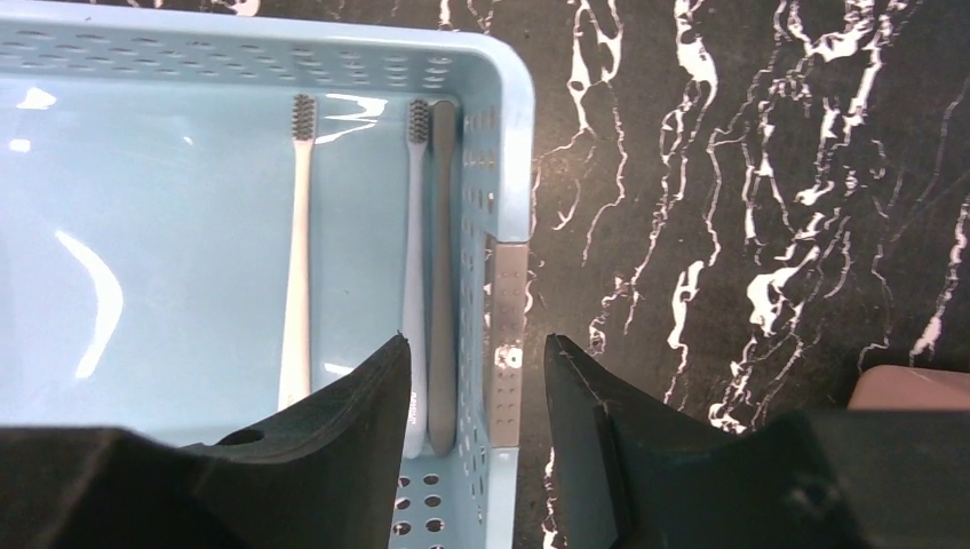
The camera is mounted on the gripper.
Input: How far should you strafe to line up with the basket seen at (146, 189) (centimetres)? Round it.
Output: 15 centimetres left
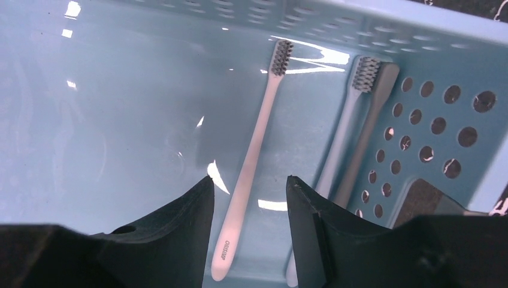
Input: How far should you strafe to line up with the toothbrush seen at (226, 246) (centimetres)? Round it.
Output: 2 centimetres left
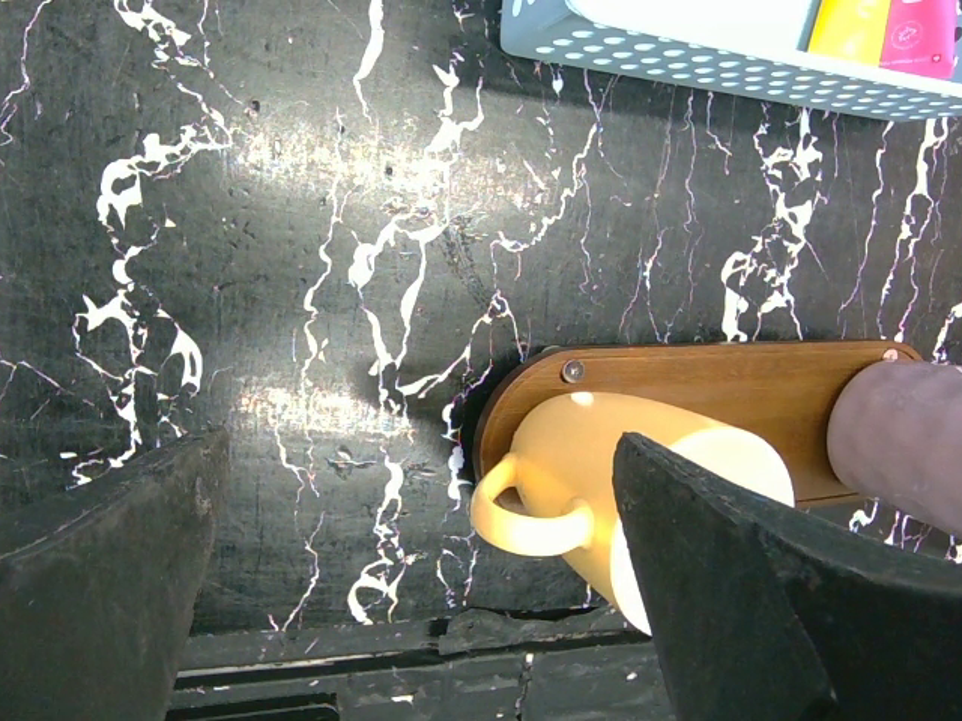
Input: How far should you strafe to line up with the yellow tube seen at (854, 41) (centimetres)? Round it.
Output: 23 centimetres right
